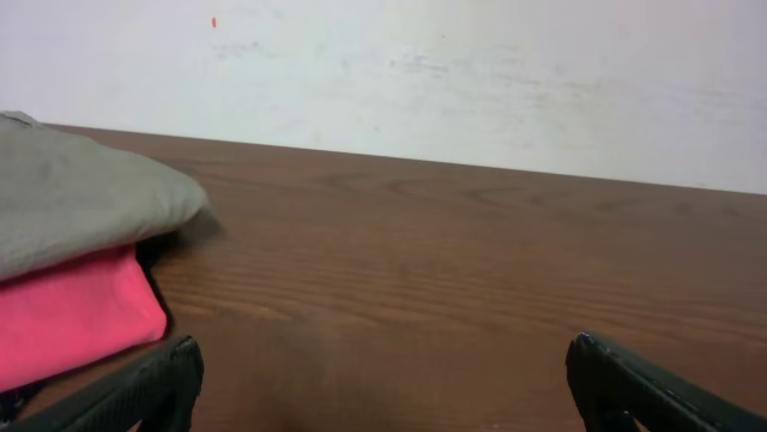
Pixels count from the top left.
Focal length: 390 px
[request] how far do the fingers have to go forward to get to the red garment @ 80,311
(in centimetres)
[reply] 12.9
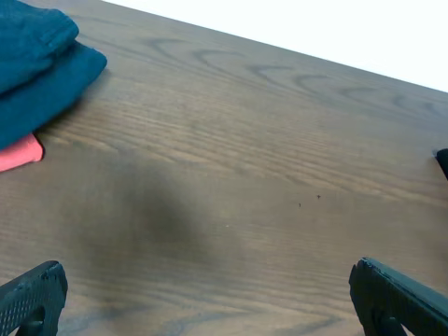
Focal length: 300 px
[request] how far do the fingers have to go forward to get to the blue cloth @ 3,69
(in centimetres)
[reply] 23.7
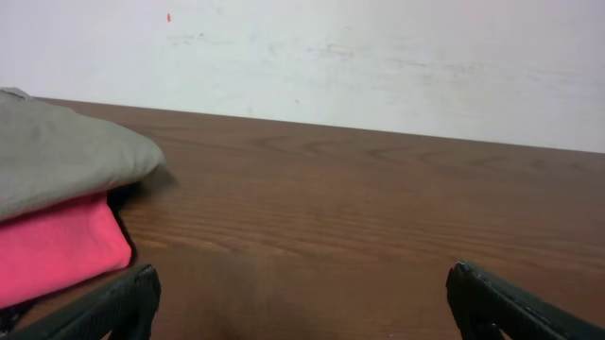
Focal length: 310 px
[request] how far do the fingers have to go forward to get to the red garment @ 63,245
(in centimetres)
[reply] 12.9
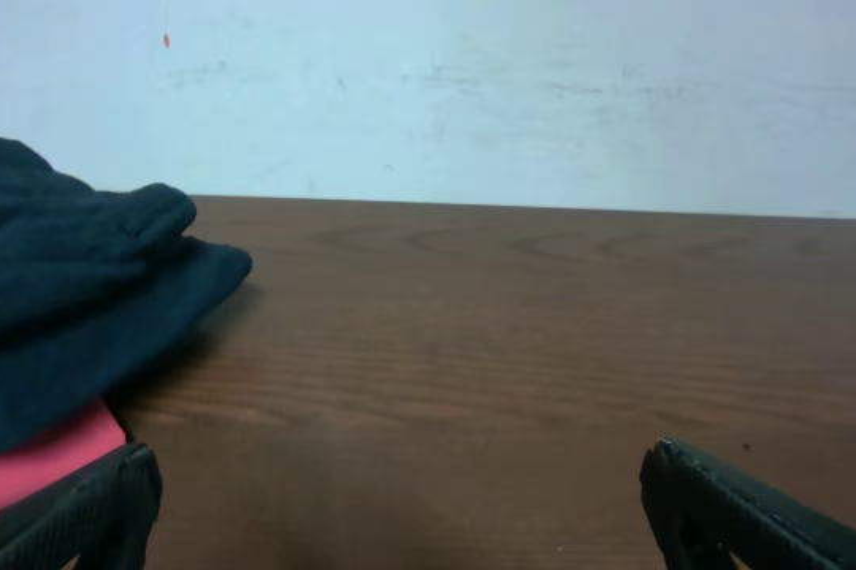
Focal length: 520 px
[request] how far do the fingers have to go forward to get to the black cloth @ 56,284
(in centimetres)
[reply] 16.3
